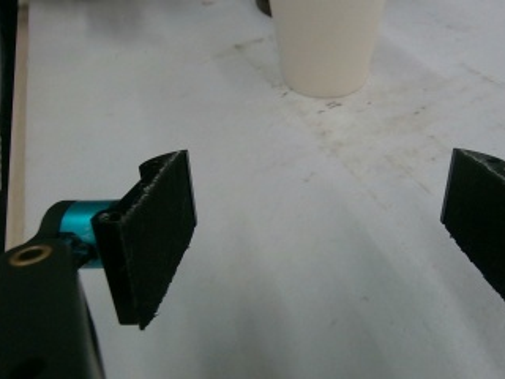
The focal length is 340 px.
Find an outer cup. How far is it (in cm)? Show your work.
Position in the image: (325, 27)
Endpoints: (278, 48), (373, 48)
Apparent size = 373 - 278 = 95 px
Physical size ≈ 5.3 cm
Distance from the camera = focal length * physical size / apparent size = 340 * 5.3 / 95 = 19.0 cm
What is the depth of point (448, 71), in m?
0.220
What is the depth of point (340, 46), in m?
0.182
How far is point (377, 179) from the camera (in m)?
0.159
